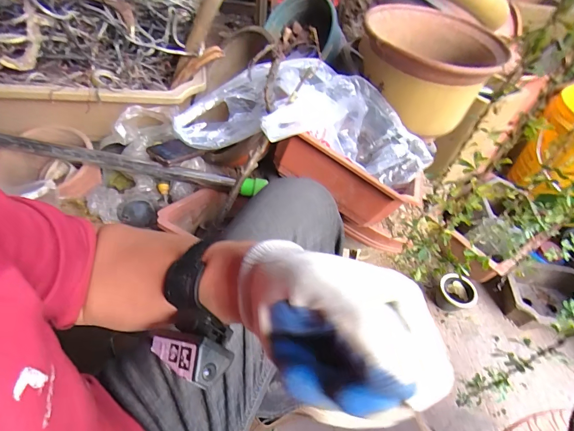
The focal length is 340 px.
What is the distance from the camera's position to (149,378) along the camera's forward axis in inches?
15.03

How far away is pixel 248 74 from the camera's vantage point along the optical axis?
565 mm

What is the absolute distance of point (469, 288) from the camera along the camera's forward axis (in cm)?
82.4

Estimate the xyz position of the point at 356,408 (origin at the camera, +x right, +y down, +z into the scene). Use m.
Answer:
(0.030, 0.082, 0.145)

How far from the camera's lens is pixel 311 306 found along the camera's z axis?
0.518ft

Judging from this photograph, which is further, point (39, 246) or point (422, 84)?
point (422, 84)

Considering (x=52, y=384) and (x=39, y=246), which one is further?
(x=39, y=246)

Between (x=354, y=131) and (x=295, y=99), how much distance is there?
0.178 meters

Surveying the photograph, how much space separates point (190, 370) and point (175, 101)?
513 millimetres

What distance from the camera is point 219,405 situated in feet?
1.278

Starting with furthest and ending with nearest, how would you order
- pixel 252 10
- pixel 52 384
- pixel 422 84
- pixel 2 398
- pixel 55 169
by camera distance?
1. pixel 252 10
2. pixel 55 169
3. pixel 422 84
4. pixel 52 384
5. pixel 2 398

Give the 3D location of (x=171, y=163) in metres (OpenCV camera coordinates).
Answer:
(-0.207, -0.094, 0.612)

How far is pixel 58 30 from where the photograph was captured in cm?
58.7

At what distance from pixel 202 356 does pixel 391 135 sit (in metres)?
0.504

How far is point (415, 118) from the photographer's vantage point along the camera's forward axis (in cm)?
66.2

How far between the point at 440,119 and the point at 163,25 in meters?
0.569

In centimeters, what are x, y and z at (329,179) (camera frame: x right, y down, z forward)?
(7.2, -6.0, 57.5)

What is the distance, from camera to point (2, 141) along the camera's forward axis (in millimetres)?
588

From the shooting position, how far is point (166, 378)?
1.253 ft

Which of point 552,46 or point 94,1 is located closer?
point 94,1

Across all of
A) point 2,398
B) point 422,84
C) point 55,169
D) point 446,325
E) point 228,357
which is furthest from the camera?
point 446,325

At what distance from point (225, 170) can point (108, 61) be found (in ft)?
0.943

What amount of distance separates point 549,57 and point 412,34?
1.664ft
